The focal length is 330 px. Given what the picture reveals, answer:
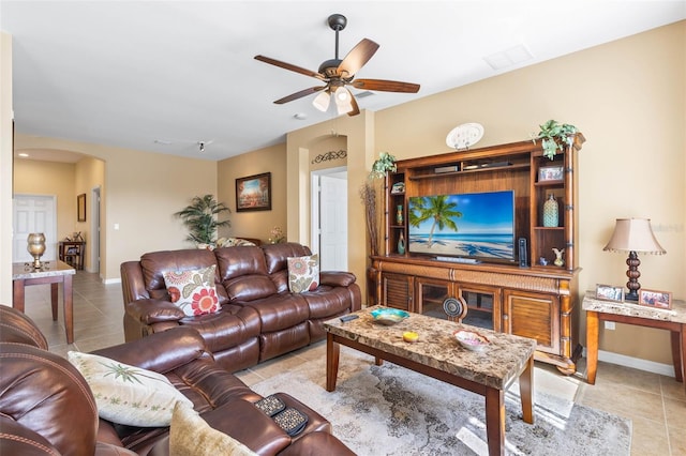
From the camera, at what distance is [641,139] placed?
107 inches

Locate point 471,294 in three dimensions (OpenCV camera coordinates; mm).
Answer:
(1252, 655, 3223)

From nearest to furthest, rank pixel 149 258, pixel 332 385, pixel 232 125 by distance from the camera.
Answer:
pixel 332 385, pixel 149 258, pixel 232 125

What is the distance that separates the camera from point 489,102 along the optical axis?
3529mm

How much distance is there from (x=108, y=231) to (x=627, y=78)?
8085mm

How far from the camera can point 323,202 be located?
5719 millimetres

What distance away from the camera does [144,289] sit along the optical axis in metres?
2.76

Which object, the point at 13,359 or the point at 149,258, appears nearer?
the point at 13,359

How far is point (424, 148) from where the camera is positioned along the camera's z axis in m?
4.05

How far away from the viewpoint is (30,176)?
800 cm

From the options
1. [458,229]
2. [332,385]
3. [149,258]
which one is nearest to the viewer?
[332,385]

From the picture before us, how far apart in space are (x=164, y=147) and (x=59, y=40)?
13.2 feet

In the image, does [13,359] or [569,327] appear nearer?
[13,359]

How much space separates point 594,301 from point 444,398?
4.66 ft

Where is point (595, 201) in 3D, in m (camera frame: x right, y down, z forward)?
(2.25, -0.23, 2.94)

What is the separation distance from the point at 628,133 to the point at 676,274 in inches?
47.3

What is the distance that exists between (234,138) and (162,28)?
341cm

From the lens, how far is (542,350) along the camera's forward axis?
2.74 meters

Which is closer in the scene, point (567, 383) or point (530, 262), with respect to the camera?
point (567, 383)

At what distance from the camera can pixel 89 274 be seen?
24.8 feet

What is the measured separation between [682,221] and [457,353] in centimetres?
226

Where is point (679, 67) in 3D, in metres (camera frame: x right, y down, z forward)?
(2.62, -1.25, 2.57)

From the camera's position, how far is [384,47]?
2898mm
